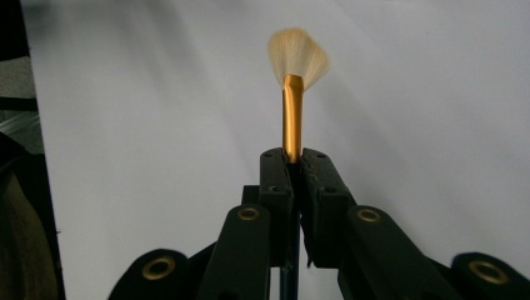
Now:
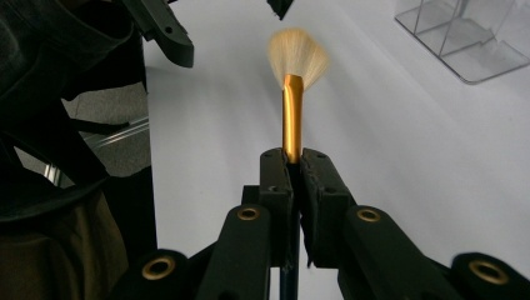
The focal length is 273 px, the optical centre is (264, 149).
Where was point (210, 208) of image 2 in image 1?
[111, 173]
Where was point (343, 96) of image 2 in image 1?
[254, 27]
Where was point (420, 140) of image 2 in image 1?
[336, 67]
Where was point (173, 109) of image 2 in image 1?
[62, 65]
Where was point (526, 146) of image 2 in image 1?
[440, 61]
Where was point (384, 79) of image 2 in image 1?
[299, 2]
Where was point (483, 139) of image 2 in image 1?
[399, 58]
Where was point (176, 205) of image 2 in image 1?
[73, 176]
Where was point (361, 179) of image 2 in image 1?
[274, 118]
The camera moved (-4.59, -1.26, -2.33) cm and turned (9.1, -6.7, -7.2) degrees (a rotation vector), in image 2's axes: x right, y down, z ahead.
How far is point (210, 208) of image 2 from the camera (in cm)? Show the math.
Same point in image 1: (111, 173)
Lens distortion: small
With the camera's turn undone = (111, 173) rotated by (-9.1, 6.7, 7.2) degrees = (144, 198)
Shift in x = 144 - 210 = -66 px
Pixels from centre = 144 - 264 = -120 px
Depth = (focal length * move right - pixels from centre * move ahead) / shift = (273 * (-4.59) - (-120) * (-2.33)) / (-66) = (-1253.07 - 279.6) / (-66) = -1532.67 / (-66) = 23.2 cm
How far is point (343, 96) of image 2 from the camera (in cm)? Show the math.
Same point in image 1: (254, 27)
Lens distortion: small
With the camera's turn undone = (254, 27) rotated by (-9.1, 6.7, 7.2) degrees = (298, 77)
Shift in x = 298 - 343 = -45 px
Pixels from centre = 298 - 264 = 34 px
Depth = (focal length * move right - pixels from centre * move ahead) / shift = (273 * (-4.59) - 34 * (-2.33)) / (-45) = (-1253.07 - (-79.22)) / (-45) = -1173.85 / (-45) = 26.1 cm
